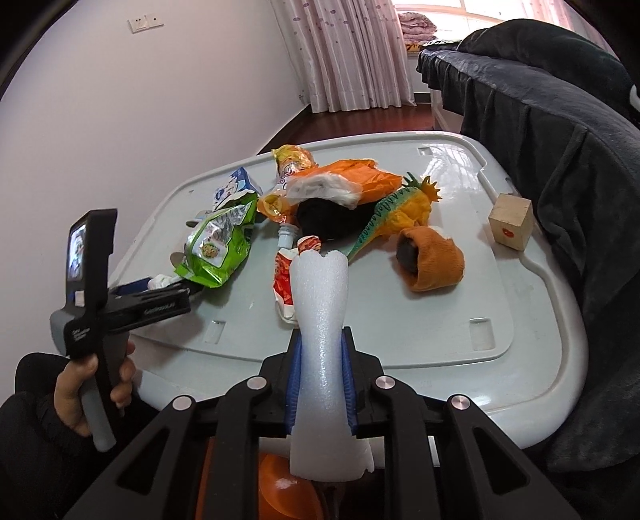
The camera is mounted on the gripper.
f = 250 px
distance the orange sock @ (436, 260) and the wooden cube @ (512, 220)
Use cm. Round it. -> Roughly 9 centimeters.
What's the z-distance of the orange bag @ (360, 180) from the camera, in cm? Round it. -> Close to 19 centimeters.
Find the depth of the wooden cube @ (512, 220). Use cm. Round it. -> About 16 centimeters.
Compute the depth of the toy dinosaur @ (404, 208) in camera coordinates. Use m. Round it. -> It's about 0.20 meters away.
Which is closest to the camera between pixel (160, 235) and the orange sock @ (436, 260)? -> The orange sock @ (436, 260) is closer to the camera.
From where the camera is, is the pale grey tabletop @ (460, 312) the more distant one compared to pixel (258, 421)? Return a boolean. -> True
